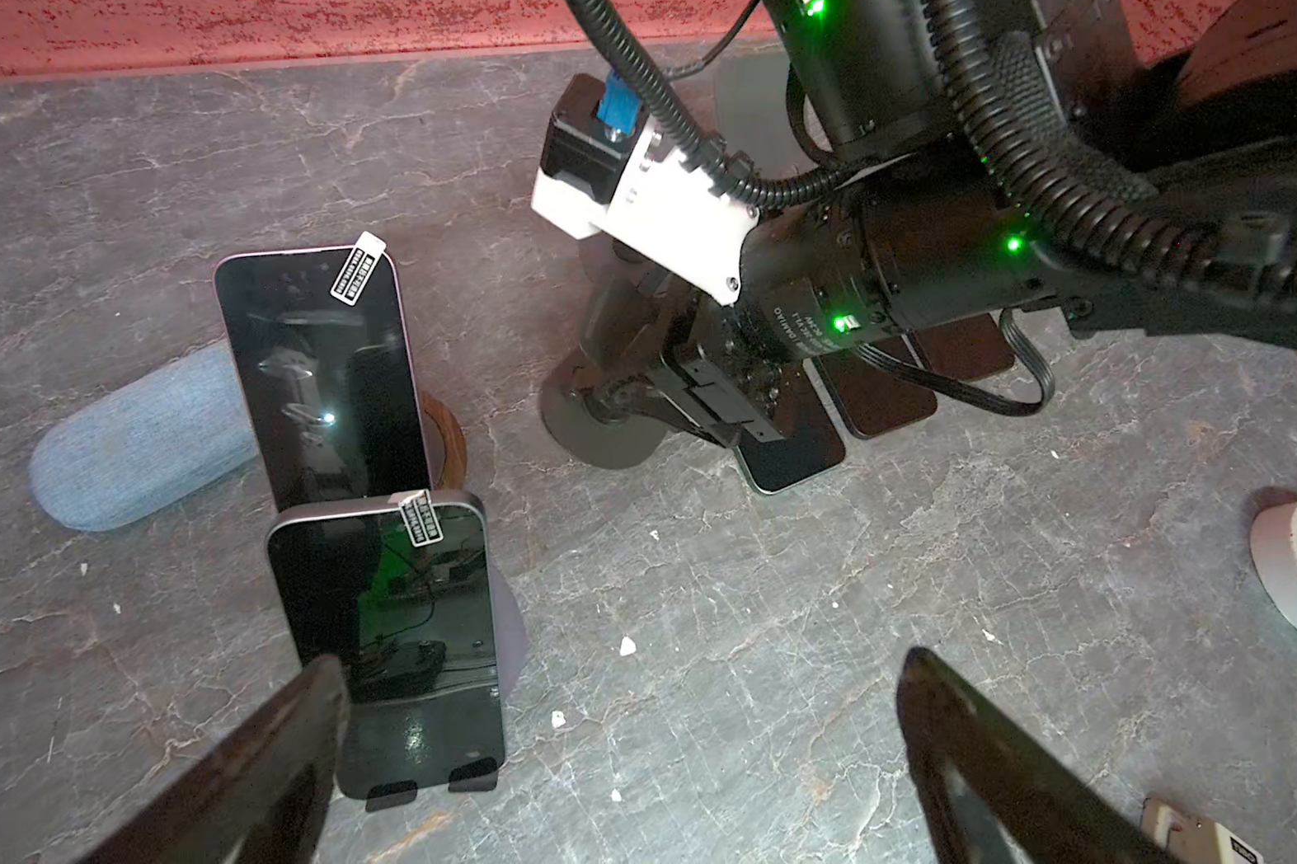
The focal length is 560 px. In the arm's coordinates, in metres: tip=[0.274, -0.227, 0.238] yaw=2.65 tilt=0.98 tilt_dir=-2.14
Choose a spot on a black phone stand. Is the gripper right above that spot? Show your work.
Black phone stand: pixel (392, 795)
Going straight down, the gripper lands at: (566, 694)
Gap right in the image ≈ -0.076 m
Gap up in the image ≈ -0.036 m
Image right, in the arm's axes = (cos(yaw), sin(yaw)) = (cos(2.65), sin(2.65)) = (-0.882, 0.472)
Image up, in the arm's axes = (-sin(yaw), cos(yaw)) = (-0.472, -0.882)
Move = gap right × image right + gap up × image up = -0.076 × (-0.882, 0.472) + (-0.036) × (-0.472, -0.882) = (0.084, -0.004) m
Target = tip + move = (0.274, -0.227) + (0.084, -0.004) = (0.358, -0.231) m
Distance to move = √(0.084² + (-0.004)²) = 0.084 m
Lined up (within 0.02 m)? 0.084 ≥ 0.02, so no
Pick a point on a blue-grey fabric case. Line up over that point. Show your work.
Blue-grey fabric case: pixel (136, 448)
Going straight down, the gripper lands at: (566, 694)
Gap right in the image ≈ -0.232 m
Gap up in the image ≈ 0.106 m
Image right, in the arm's axes = (cos(yaw), sin(yaw)) = (cos(2.65), sin(2.65)) = (-0.882, 0.472)
Image up, in the arm's axes = (-sin(yaw), cos(yaw)) = (-0.472, -0.882)
Move = gap right × image right + gap up × image up = -0.232 × (-0.882, 0.472) + 0.106 × (-0.472, -0.882) = (0.155, -0.203) m
Target = tip + move = (0.274, -0.227) + (0.155, -0.203) = (0.429, -0.430) m
Distance to move = √(0.155² + (-0.203)²) = 0.255 m
Lined up before the move (within 0.02 m)? 0.255 ≥ 0.02, so no
